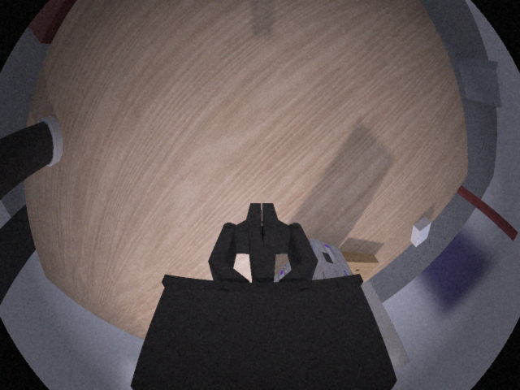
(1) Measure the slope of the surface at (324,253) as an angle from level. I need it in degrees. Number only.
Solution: 90
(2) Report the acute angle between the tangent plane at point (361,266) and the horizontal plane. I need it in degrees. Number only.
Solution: 1
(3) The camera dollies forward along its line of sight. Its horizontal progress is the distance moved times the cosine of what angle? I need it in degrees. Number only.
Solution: 61
